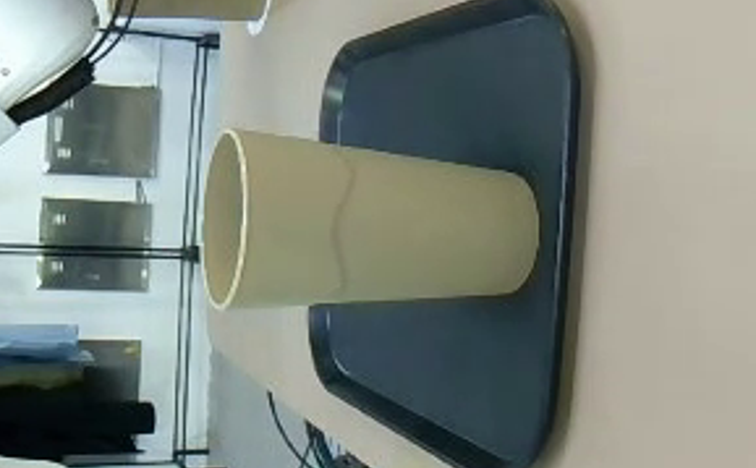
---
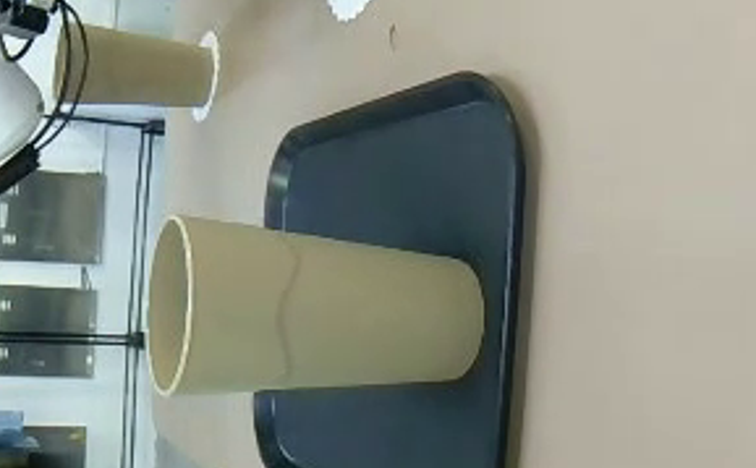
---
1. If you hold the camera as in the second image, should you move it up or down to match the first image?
down
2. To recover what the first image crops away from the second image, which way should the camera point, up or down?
up
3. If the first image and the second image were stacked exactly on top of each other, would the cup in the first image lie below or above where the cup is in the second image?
above
